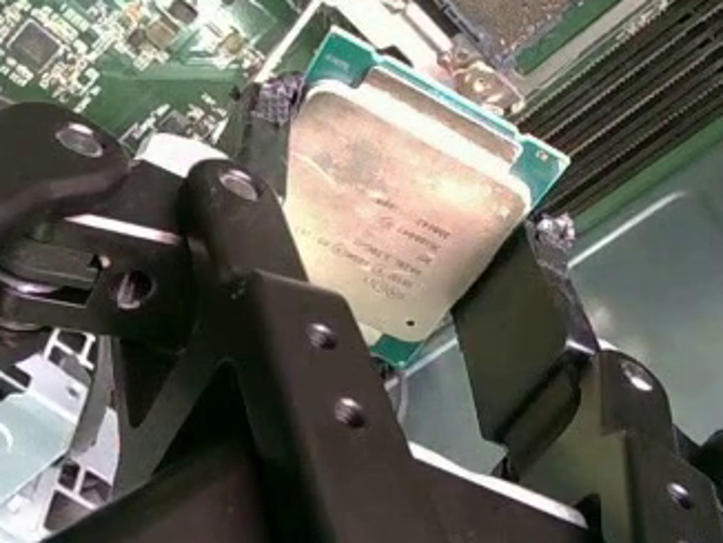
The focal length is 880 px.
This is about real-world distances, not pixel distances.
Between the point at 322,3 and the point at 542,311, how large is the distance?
135 millimetres

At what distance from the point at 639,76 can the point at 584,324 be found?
0.142 m

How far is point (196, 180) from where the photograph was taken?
116 mm

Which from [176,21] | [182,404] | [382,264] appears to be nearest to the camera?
[182,404]

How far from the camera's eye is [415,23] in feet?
0.789

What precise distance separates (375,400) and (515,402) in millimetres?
55

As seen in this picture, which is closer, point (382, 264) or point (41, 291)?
point (41, 291)

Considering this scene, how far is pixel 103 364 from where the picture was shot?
0.777 ft

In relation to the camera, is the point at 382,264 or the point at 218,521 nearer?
the point at 218,521

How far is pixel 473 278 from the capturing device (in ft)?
0.520

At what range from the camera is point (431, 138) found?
145 mm

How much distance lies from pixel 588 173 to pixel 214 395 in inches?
7.98

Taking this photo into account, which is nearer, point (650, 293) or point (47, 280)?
point (47, 280)

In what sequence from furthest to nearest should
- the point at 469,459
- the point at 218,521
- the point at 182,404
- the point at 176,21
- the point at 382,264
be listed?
the point at 469,459, the point at 176,21, the point at 382,264, the point at 182,404, the point at 218,521

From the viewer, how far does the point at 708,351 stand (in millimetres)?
227

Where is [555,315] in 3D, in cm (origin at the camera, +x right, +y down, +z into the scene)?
(3.0, 0.7, 13.6)

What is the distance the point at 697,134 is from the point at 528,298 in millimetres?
150

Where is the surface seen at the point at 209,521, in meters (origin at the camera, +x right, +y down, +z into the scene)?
(-0.013, 0.021, 0.073)

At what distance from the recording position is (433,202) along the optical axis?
0.150 metres

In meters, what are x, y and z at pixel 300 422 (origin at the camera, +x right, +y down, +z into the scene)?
(-0.005, 0.013, 0.079)

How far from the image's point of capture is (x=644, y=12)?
24.3 centimetres

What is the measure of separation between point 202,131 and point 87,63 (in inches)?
1.53

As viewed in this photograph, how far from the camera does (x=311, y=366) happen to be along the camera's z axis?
0.280ft
